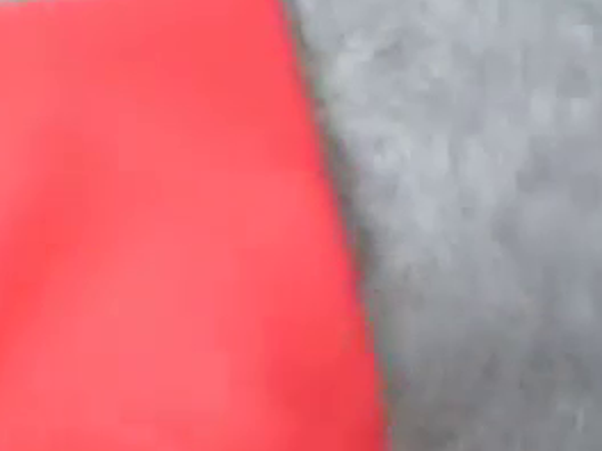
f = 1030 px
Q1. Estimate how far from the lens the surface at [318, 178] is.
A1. 20.7 cm

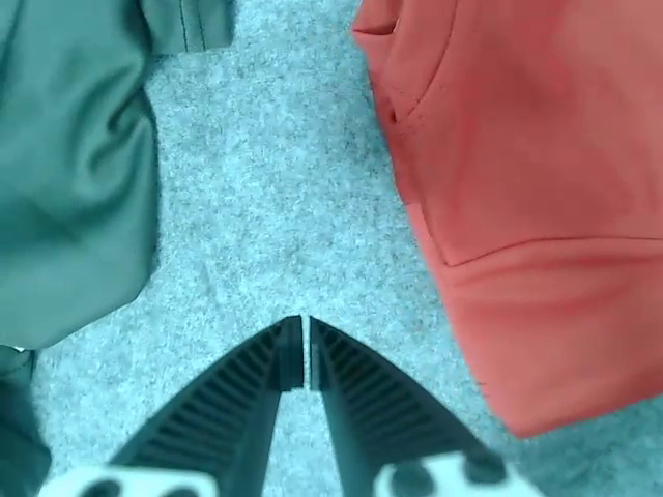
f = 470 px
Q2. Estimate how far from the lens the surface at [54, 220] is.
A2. 20.0 cm

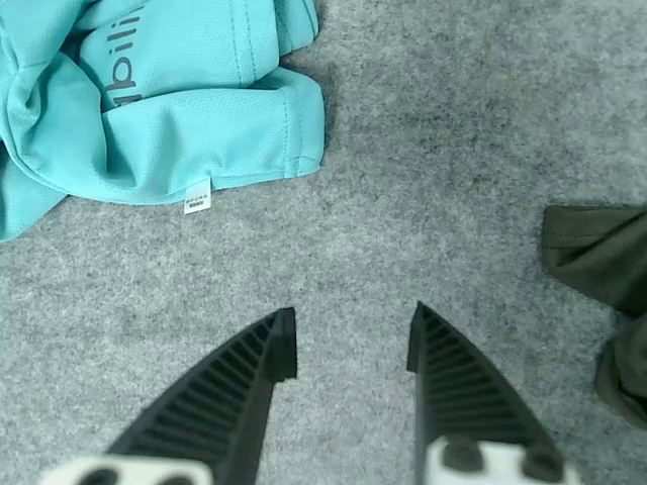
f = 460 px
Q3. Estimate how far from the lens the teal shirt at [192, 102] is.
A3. 18.4 cm

